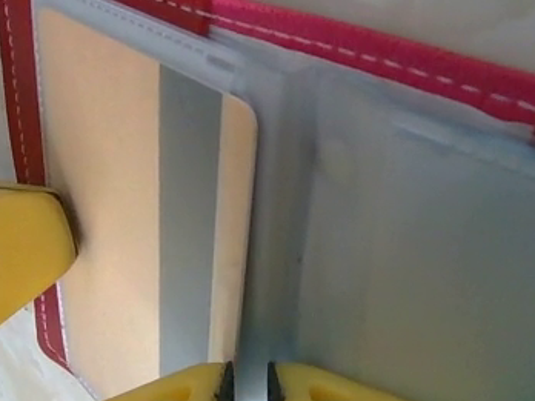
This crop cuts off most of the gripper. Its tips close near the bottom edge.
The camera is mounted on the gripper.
(1) Are my finger tips less than 2 cm off from the beige-gold card?
[1] No
[2] Yes
Solution: 1
